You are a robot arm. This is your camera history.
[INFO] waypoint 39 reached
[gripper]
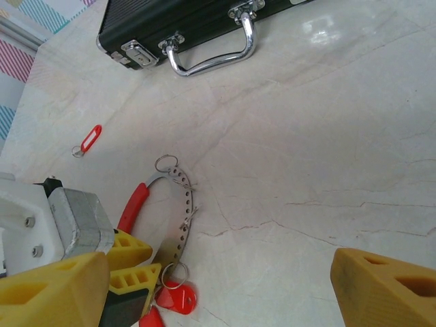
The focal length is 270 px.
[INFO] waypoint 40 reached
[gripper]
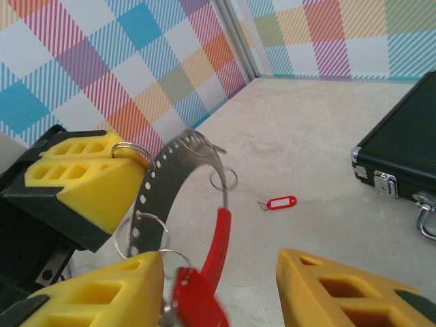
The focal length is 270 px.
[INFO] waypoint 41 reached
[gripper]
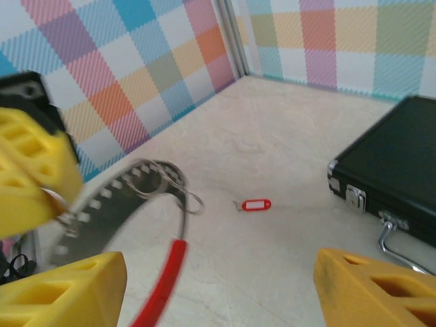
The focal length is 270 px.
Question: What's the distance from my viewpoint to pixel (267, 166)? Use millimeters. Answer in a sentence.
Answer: Pixel (267, 166) lies at roughly 510mm from the camera.

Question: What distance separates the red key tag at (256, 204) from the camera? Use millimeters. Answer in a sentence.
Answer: The red key tag at (256, 204) has a depth from the camera of 446mm.

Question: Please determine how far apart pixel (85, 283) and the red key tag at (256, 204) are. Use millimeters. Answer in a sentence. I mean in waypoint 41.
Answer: distance from pixel (85, 283) to the red key tag at (256, 204) is roughly 393mm

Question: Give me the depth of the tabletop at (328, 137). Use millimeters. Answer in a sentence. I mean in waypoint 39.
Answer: In camera coordinates, the tabletop at (328, 137) has a depth of 192mm.

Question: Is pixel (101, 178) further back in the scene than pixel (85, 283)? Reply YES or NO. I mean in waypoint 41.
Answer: YES

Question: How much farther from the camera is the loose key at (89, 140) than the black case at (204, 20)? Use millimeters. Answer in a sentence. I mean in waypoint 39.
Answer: The depth of the loose key at (89, 140) exceeds that of the black case at (204, 20) by 129mm.

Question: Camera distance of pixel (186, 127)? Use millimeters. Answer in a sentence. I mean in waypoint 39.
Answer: Seen from the camera, pixel (186, 127) lies at a depth of 282mm.

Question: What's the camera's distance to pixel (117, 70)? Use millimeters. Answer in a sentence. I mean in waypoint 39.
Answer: The camera is separated from pixel (117, 70) by 413mm.

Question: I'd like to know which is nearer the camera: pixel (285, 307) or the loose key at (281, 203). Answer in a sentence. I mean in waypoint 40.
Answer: Looking at pixel (285, 307) and the loose key at (281, 203), the camera sits closer to pixel (285, 307).

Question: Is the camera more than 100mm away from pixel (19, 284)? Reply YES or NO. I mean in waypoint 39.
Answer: NO

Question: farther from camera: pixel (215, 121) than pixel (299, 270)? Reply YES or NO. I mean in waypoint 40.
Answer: YES

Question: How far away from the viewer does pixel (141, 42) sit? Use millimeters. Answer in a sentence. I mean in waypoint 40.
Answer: In camera coordinates, pixel (141, 42) has a depth of 696mm.

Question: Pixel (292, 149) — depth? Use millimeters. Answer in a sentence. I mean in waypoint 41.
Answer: The distance from the camera to pixel (292, 149) is 520mm.

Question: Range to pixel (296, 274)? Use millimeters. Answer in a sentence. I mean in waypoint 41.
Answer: The camera is separated from pixel (296, 274) by 341mm.

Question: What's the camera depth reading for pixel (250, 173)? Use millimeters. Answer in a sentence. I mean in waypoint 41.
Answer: The distance between the lens and pixel (250, 173) is 508mm.

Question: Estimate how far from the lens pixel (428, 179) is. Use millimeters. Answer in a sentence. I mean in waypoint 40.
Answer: The picture puts pixel (428, 179) at a depth of 289mm.

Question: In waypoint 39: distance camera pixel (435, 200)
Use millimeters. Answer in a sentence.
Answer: Pixel (435, 200) appears at a camera distance of 147mm.

